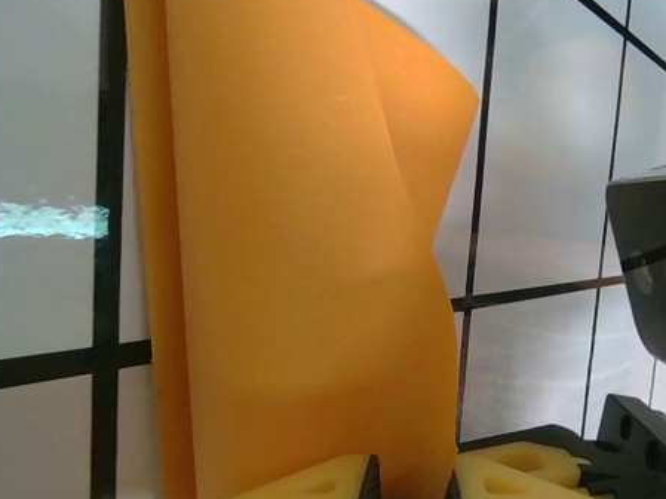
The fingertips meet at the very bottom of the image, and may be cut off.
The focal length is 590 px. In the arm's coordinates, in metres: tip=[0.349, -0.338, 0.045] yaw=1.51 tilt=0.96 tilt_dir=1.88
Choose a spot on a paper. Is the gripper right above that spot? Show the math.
Paper: at (289, 205)
Where the gripper would land: (412, 481)
Offset right in the picture: about -0.011 m
Offset up in the picture: about 0.043 m
Picture right, in the arm's axes = (cos(yaw), sin(yaw)) = (cos(1.51), sin(1.51)) = (0.061, 0.998)
Picture up, in the arm's axes = (-sin(yaw), cos(yaw)) = (-0.998, 0.061)
Move = offset right * picture right + offset up * picture up = -0.011 * (0.061, 0.998) + 0.043 * (-0.998, 0.061) = (-0.044, -0.008) m
Goal = tip + move = (0.349, -0.338) + (-0.044, -0.008) = (0.305, -0.346) m
Distance to move = sqrt((-0.044)^2 + (-0.008)^2) = 0.045 m
Lined up (within 0.02 m)? 0.045 >= 0.02, so no
